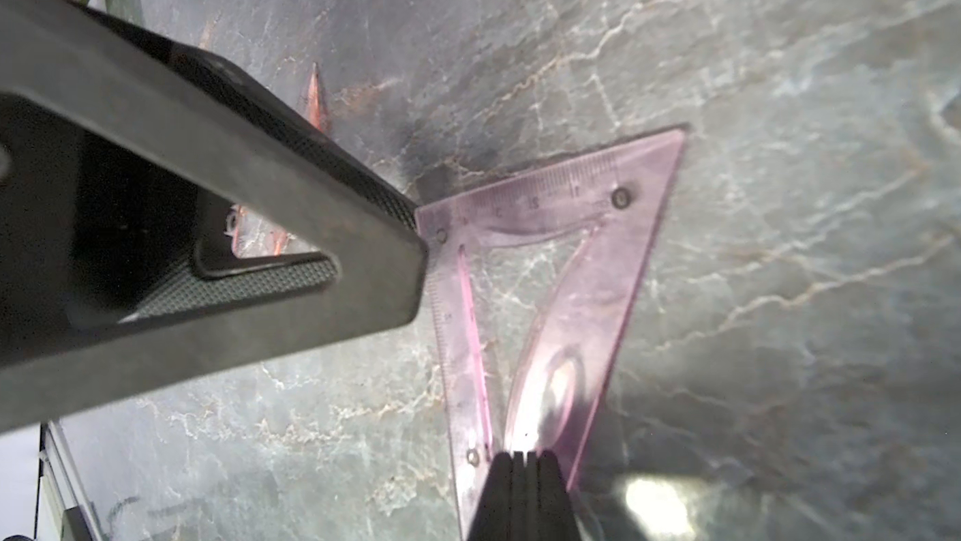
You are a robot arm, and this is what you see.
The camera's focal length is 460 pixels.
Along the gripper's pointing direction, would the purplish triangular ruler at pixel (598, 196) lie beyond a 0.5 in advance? Yep
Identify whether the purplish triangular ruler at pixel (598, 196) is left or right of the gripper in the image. Right
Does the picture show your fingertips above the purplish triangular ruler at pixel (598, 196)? Nope
